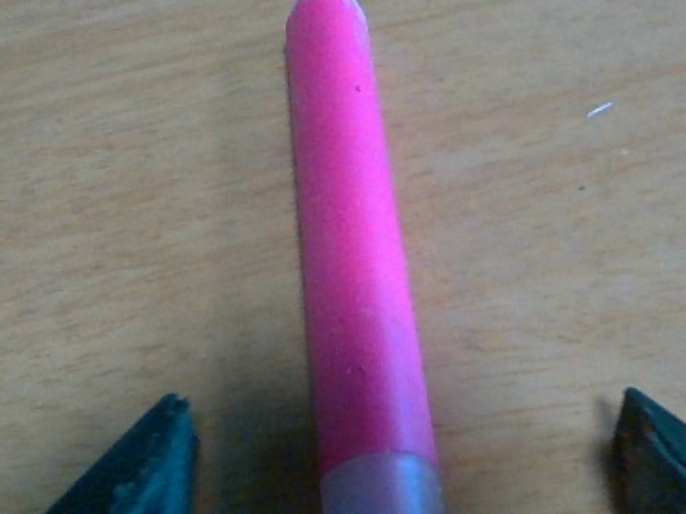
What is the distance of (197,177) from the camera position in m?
0.139

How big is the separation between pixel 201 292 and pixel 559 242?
0.059m

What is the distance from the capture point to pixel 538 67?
151 millimetres

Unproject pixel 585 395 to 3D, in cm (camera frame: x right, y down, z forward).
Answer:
(3.5, 2.0, 11.0)

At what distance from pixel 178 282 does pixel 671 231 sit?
8.2 centimetres

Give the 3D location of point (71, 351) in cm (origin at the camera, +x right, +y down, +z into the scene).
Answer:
(-4.3, 1.5, 11.8)

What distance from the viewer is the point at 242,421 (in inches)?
4.35

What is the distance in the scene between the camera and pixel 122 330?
12.0 cm

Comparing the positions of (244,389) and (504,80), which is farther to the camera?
(504,80)

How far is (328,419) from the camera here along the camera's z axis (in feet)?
0.329

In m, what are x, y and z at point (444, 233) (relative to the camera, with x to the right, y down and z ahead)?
(0.017, -0.004, 0.128)

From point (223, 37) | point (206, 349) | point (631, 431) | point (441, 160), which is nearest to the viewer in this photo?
point (631, 431)

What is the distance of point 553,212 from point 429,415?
1.70 inches

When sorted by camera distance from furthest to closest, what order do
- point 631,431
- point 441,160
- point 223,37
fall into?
point 223,37, point 441,160, point 631,431

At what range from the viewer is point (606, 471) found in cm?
10.3

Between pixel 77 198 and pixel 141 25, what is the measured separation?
50 millimetres

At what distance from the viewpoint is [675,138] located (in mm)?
138

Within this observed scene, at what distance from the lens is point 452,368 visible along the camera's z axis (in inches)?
4.47

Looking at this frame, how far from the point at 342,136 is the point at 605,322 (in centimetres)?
5.1

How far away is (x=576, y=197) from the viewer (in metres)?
0.131

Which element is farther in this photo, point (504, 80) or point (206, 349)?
point (504, 80)

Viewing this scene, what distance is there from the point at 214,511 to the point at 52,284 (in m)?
0.049

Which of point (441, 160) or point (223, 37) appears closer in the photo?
point (441, 160)
